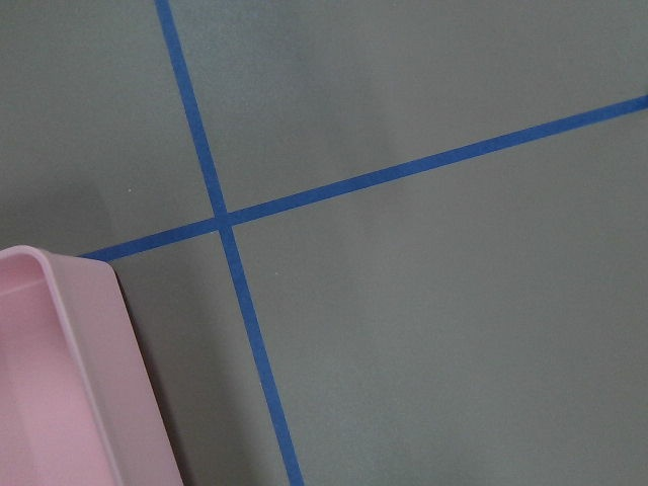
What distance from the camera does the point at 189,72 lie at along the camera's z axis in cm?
35.5

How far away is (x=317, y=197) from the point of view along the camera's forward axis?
0.357m

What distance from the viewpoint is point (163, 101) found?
0.354m

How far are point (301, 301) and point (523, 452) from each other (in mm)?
208

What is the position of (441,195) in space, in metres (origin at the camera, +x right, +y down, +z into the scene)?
(0.090, -0.035, 0.361)

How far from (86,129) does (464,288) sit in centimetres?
31.0

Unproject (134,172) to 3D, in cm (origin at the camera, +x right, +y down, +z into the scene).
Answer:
(-14.4, -5.2, 35.2)

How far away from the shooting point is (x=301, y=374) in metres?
0.355

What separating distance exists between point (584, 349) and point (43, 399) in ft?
1.350

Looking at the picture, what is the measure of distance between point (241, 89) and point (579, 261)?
11.52 inches

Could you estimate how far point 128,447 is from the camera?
0.885 feet

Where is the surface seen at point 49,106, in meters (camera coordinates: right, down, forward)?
(-0.207, -0.101, 0.350)

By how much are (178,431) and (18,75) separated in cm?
29.3

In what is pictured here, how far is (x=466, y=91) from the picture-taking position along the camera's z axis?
0.362 m

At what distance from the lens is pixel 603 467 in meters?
0.363

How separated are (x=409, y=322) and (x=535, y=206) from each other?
133 millimetres

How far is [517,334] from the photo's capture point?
14.23 inches

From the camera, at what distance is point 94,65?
0.352 metres
